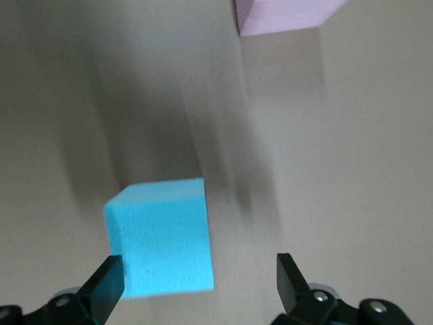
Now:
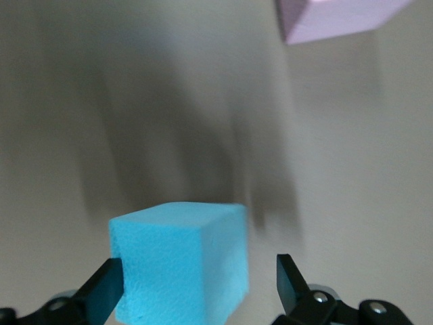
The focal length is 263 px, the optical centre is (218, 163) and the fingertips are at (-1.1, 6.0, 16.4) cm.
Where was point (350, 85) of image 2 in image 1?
[297, 76]
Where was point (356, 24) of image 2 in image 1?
[300, 20]
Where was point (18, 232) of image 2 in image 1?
out of view
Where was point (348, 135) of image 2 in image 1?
[296, 122]
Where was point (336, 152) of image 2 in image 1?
[287, 137]
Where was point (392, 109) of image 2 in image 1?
[333, 99]
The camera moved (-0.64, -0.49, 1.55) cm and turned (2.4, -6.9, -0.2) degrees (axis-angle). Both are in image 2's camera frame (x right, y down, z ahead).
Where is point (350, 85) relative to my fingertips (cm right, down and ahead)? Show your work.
Match in image 1: (297, 76)
Lens distortion: small
Without the rotation = (297, 76) rotated by (-2.4, 6.9, 0.2) degrees = (332, 85)
Parallax in x = 332 - 350 = -18 px
Pixels from centre = 332 - 218 = 114 px
Depth = (focal length × move right - pixels from centre × move ahead) / parallax = (263 × (-0.64) - 114 × 1.55) / (-18) = (-168.32 - 176.7) / (-18) = -345.02 / (-18) = 19.2 cm
Right of the camera ≈ 9.8 cm
Down from the camera ≈ -5.8 cm
Offset = (right, down, depth) - fingertips = (9.8, -5.8, 19.2) - (-1.1, 6.0, 16.4) = (10.9, -11.8, 2.8) cm
Between the fingers? no
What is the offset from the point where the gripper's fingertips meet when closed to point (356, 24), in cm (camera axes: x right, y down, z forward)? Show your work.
Match in image 1: (300, 20)
Lens distortion: small
Without the rotation = (300, 20) rotated by (-2.4, 6.9, 0.2) degrees = (335, 28)
Parallax in x = 335 - 356 = -21 px
Pixels from centre = 335 - 218 = 117 px
Depth = (focal length × move right - pixels from centre × move ahead) / parallax = (263 × (-0.64) - 117 × 1.55) / (-21) = (-168.32 - 181.35) / (-21) = -349.67 / (-21) = 16.7 cm
Right of the camera ≈ 8.9 cm
Down from the camera ≈ -9.0 cm
Offset = (right, down, depth) - fingertips = (8.9, -9.0, 16.7) - (-1.1, 6.0, 16.4) = (10.0, -15.0, 0.3) cm
Between the fingers? no
